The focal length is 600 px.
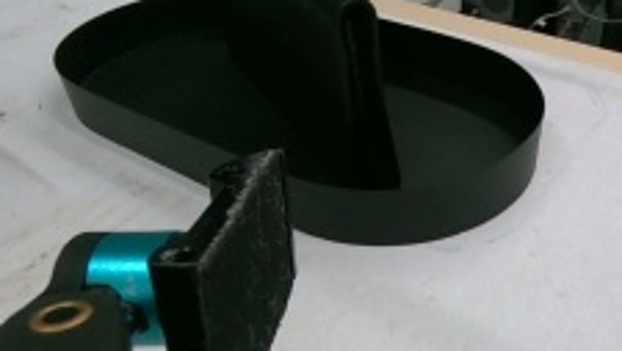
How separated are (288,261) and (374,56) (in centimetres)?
13.7

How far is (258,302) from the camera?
9.7cm

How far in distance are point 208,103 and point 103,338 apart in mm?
311

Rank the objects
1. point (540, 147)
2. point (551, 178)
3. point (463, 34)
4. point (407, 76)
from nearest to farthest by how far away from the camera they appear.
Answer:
point (551, 178), point (540, 147), point (407, 76), point (463, 34)

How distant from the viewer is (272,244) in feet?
0.34

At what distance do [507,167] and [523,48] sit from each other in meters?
0.21

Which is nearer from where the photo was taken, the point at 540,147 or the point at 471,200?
the point at 471,200

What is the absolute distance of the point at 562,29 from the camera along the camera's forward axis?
1.64 meters

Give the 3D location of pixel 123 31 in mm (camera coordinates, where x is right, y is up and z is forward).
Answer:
(-120, 93, 432)

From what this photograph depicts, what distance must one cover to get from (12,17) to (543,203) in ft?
1.45

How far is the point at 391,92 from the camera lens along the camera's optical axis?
366 millimetres

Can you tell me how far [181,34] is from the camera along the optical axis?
0.45 m

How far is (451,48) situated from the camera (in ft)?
1.16

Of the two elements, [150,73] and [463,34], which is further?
[463,34]

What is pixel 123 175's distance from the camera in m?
0.32

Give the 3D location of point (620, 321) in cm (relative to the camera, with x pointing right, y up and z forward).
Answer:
(11.4, -5.4, 20.4)

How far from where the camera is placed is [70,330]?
0.241 feet

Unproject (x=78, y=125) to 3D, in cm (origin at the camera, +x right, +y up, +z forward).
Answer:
(-12.7, 2.7, 36.9)

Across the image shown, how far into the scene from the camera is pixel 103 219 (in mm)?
293

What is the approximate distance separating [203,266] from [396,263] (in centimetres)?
17.6

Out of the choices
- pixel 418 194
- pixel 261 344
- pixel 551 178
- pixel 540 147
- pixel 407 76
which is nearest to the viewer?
pixel 261 344

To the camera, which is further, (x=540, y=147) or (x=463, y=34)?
(x=463, y=34)

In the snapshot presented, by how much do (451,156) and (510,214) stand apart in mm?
54
